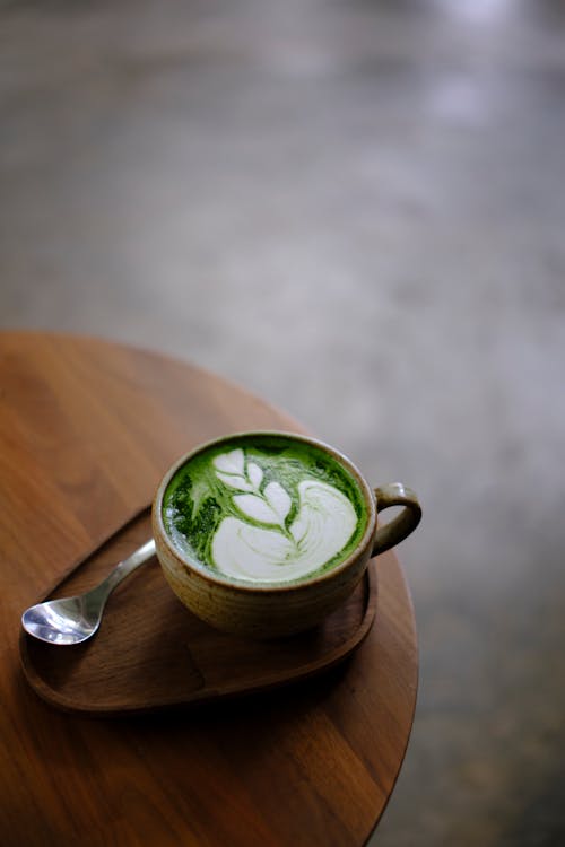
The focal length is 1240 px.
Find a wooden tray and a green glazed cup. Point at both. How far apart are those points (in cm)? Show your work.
Wooden tray: pixel (173, 645), depth ≈ 64.1 cm
Green glazed cup: pixel (279, 596), depth ≈ 59.1 cm
Offset in the image plane ≈ 6.4 cm
Depth offset = 64.1 - 59.1 = 5.0 cm
Total distance = sqrt(offset in the image plane^2 + depth offset^2) = sqrt(6.4^2 + 5.0^2) = 8.1 cm
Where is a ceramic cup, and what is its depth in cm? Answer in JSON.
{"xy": [270, 530], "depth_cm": 63.1}
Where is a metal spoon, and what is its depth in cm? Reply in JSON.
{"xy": [80, 607], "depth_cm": 65.3}
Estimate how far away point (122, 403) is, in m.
0.787
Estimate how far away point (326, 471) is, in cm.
66.4
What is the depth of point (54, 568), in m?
0.685
